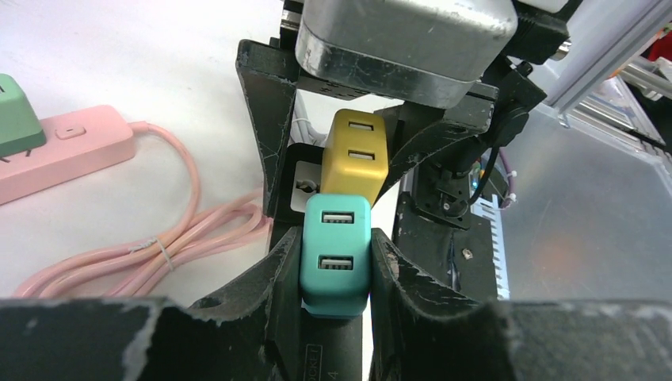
Input: What depth does the camera see the teal plug seen at [336, 266] at? Report lengths in inches. Round it.
Output: 5 inches
Input: Would the spot at pixel [359, 221] be more than 2.2 inches from the camera in this shot? Answer yes or no.
Output: yes
Input: Based on this photo, what's the distance between the spot at pixel [359, 221] and the spot at pixel [121, 218]? Report lengths in inches. Round it.
Output: 9 inches
Input: For the spot at pixel [562, 265] and the spot at pixel [586, 78], which is farther from the camera?
Output: the spot at pixel [586, 78]
Input: In this picture, how far from the camera is the spot at pixel [28, 270]? Report lengths in inches. Round it.
Output: 9 inches
Input: Guess how far the spot at pixel [291, 48] is from the lens. Report lengths in inches. Round it.
Output: 5 inches
Input: Tell me which of the spot at pixel [440, 240] and the spot at pixel [121, 218] sits nearer to the lens.
Output: the spot at pixel [121, 218]
